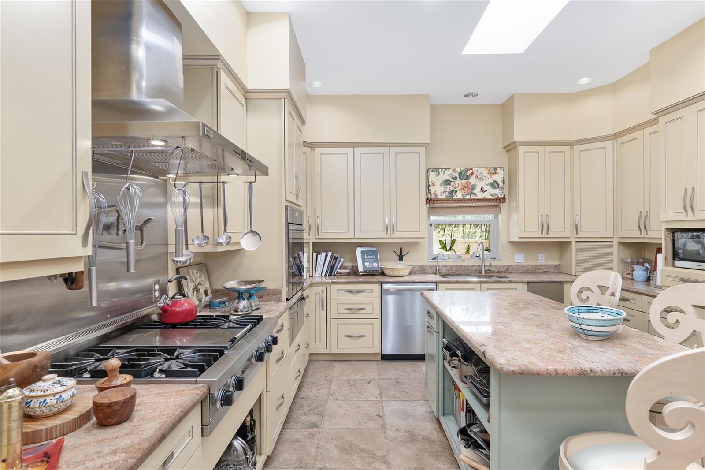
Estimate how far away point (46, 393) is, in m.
0.92
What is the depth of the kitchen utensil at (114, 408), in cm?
99.2
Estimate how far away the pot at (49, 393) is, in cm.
96.9
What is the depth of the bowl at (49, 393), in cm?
96.9
